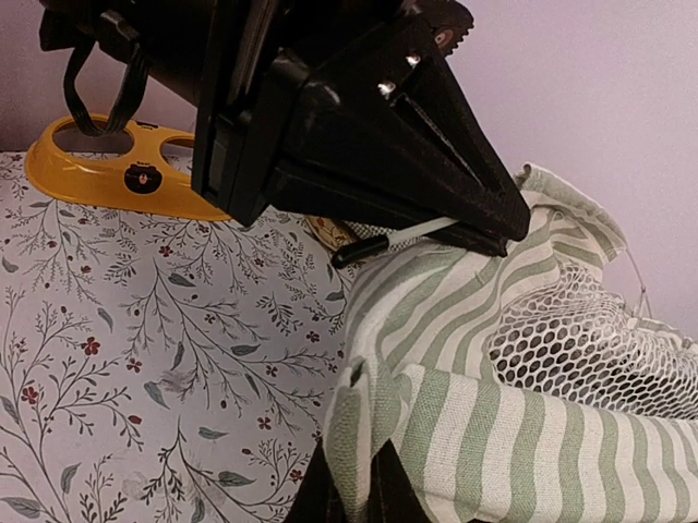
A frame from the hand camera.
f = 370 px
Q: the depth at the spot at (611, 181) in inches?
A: 19.2 inches.
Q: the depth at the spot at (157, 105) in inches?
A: 22.0 inches.
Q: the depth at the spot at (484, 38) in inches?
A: 23.9 inches.
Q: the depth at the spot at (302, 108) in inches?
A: 2.8 inches.
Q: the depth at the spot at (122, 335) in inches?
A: 12.0 inches.
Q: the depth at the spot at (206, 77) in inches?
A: 3.0 inches.
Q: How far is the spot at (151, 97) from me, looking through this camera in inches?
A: 21.3 inches.
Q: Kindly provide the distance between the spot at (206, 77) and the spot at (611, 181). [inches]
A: 24.3 inches.
